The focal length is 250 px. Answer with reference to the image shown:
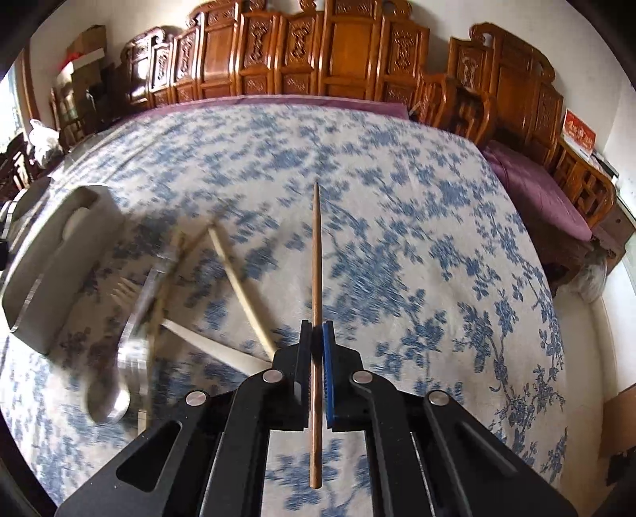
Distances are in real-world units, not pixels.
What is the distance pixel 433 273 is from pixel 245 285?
160mm

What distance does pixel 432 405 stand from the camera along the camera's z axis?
0.062 m

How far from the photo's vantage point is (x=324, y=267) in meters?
0.200

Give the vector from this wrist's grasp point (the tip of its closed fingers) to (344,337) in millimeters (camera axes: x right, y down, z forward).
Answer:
(18, 11, 34)

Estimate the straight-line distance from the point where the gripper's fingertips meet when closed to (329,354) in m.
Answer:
0.036

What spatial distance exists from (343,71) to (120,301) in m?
1.189

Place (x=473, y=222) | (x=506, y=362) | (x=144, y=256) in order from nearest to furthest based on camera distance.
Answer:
1. (x=506, y=362)
2. (x=144, y=256)
3. (x=473, y=222)

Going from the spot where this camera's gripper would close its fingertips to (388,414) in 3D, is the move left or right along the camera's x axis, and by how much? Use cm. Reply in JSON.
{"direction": "right", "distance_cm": 2.0}

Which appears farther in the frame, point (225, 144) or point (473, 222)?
point (225, 144)

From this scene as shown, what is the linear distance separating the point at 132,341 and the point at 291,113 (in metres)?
0.496

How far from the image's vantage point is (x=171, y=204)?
0.250 meters

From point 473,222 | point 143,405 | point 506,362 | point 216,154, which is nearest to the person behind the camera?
point 143,405

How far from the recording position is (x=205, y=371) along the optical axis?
0.470ft

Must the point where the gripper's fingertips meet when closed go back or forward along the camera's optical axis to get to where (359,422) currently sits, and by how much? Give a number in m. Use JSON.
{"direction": "back", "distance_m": 0.063}

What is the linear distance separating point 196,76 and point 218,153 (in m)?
1.225

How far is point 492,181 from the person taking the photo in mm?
324

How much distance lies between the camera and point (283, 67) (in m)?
0.879

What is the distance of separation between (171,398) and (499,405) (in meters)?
0.238

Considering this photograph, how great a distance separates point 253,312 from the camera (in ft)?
0.558

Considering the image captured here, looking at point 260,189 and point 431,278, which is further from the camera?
point 260,189

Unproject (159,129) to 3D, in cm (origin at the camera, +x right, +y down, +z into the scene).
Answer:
(-38.4, -34.0, 43.7)

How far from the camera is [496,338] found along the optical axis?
16.0cm

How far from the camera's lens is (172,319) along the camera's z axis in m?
0.164

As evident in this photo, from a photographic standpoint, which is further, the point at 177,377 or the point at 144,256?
the point at 144,256

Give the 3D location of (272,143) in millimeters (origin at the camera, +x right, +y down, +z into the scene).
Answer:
(-69, -194, 341)

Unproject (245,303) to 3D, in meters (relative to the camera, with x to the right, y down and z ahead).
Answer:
(-0.052, 0.026, 0.174)

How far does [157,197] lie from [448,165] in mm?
436
